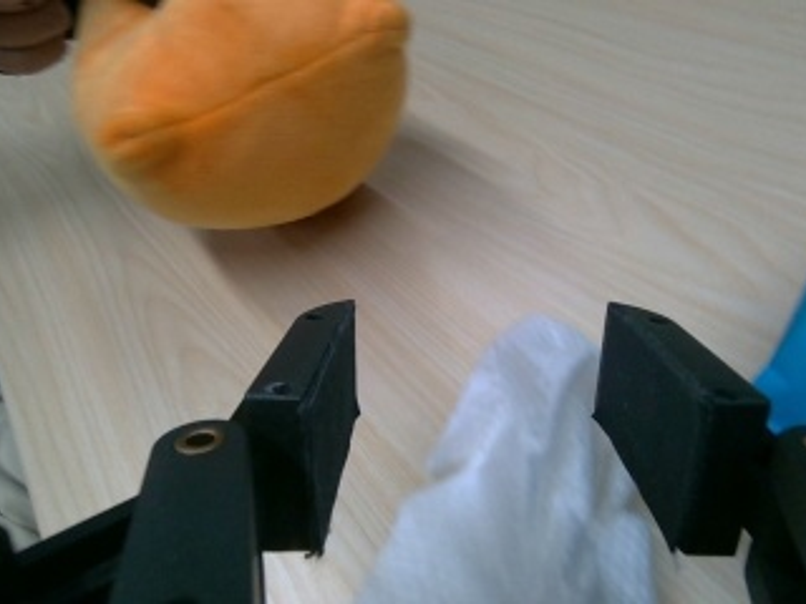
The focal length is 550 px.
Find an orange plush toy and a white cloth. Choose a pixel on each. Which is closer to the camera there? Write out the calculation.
Orange plush toy: at (238, 94), depth ≈ 17.7 cm
White cloth: at (525, 532), depth ≈ 14.3 cm
Compare the depths: 14.3 < 17.7
Answer: white cloth
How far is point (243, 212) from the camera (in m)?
0.206
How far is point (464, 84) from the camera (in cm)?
32.6
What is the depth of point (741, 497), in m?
0.071
